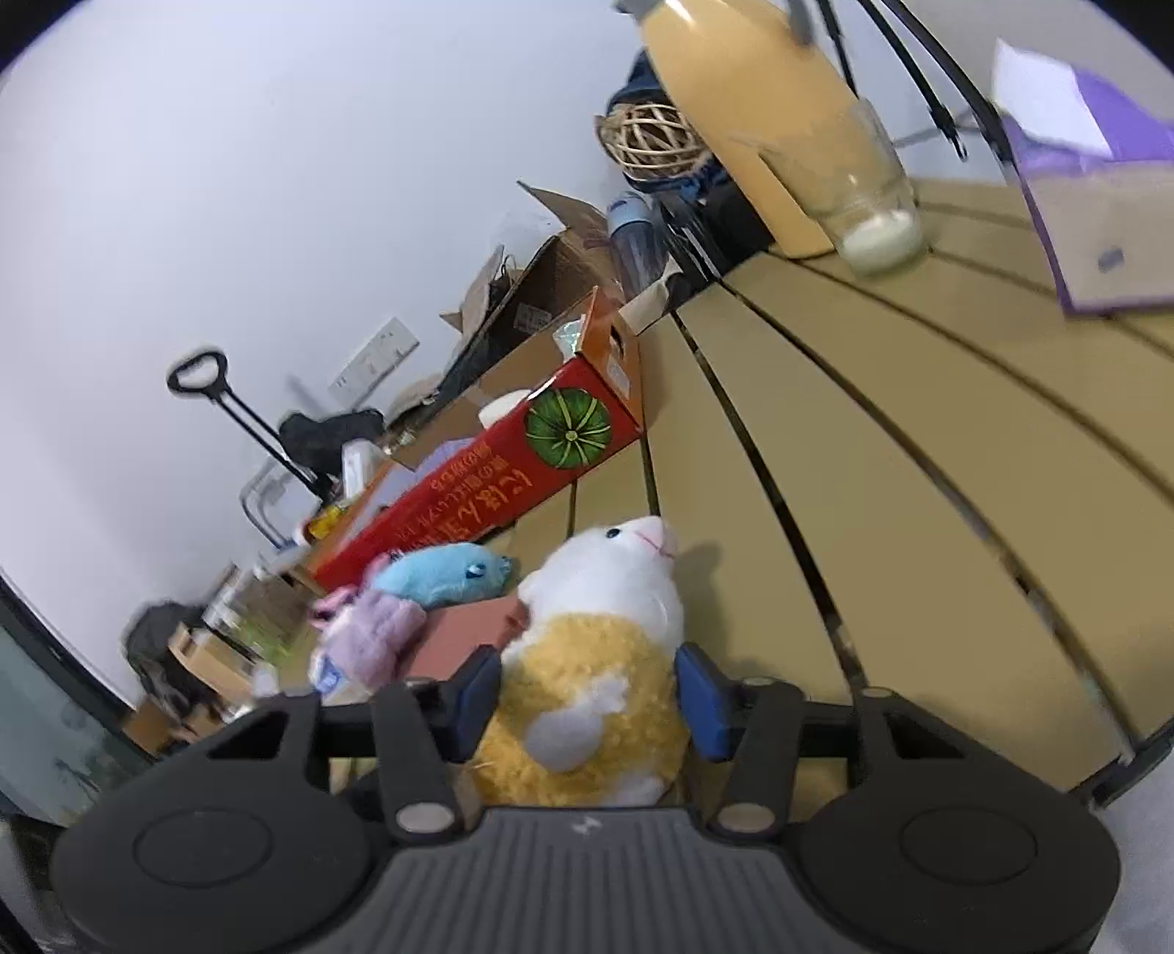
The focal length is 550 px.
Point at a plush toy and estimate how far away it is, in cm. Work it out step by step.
Location: (446, 574)
Opposite edges: (374, 588), (512, 563)
Span in pixels = √((512 − 374)² + (588 − 563)²) = 140 px
Physical span ≈ 8.6 cm
Distance = focal length × physical span / span in pixels = 550 × 8.6 / 140 = 33.8 cm
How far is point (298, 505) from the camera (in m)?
1.348
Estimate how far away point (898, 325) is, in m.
0.238
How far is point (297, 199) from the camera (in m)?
0.908
